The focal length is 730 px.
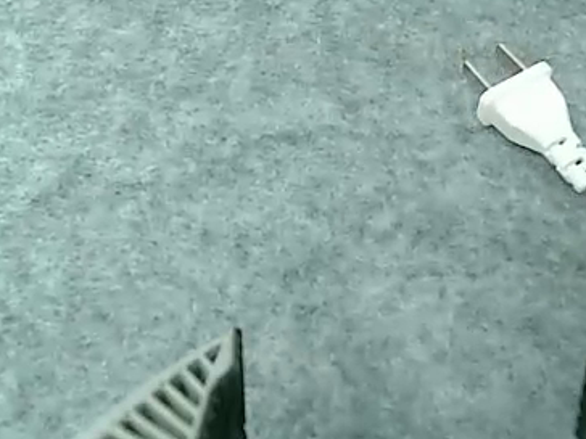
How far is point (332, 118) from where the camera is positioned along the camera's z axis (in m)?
0.188

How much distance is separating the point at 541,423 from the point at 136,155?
0.375 feet

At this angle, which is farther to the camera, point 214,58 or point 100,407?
point 214,58

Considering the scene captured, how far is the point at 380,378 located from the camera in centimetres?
16.3

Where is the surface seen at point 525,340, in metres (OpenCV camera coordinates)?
(0.054, 0.028, 0.168)

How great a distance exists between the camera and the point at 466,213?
179mm

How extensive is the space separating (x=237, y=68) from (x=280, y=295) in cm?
6.3

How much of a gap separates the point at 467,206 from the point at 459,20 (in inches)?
2.19

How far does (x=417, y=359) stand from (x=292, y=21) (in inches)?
3.80

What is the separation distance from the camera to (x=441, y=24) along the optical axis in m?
0.200

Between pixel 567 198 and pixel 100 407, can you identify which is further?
pixel 567 198

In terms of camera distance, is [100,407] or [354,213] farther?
[354,213]

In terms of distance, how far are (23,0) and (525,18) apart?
0.449 feet

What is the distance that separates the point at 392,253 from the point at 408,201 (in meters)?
0.014

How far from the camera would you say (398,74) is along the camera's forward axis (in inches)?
7.62

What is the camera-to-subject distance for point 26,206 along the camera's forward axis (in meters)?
0.176

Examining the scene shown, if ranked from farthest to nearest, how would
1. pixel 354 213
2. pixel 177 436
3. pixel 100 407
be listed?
pixel 354 213, pixel 100 407, pixel 177 436

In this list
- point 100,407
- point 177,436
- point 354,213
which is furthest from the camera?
point 354,213

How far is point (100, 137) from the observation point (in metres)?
0.184

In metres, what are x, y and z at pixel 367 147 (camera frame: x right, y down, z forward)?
(0.019, -0.018, 0.185)

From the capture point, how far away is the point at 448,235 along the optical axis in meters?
0.177

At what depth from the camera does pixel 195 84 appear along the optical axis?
191 millimetres

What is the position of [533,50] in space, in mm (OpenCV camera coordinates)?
(65, -46, 197)
